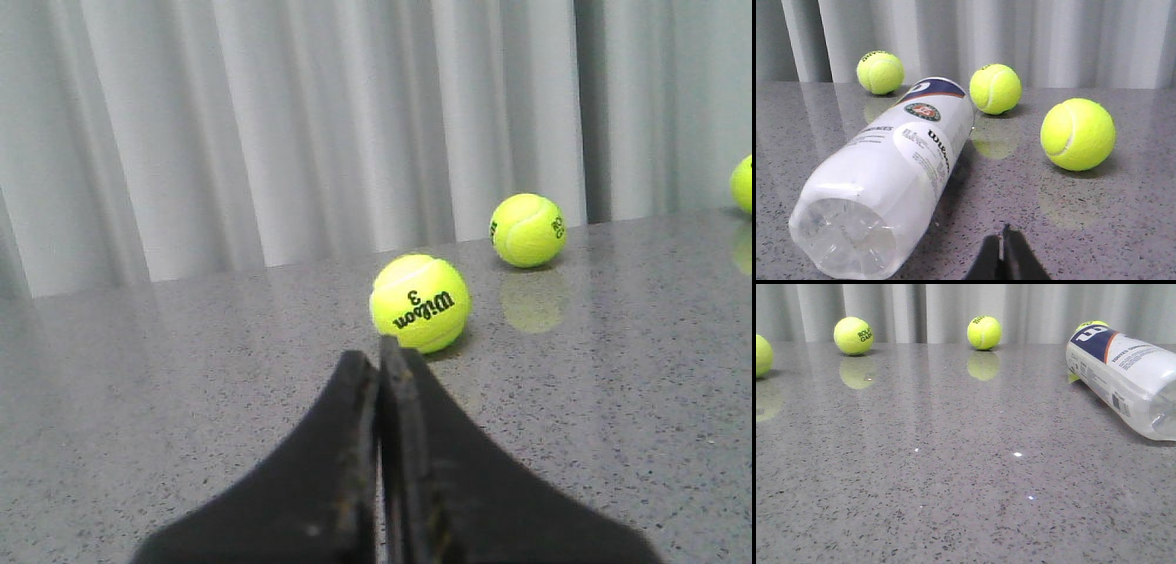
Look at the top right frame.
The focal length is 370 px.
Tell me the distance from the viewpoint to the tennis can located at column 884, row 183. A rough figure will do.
20 centimeters

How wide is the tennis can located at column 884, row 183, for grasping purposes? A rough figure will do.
7 centimeters

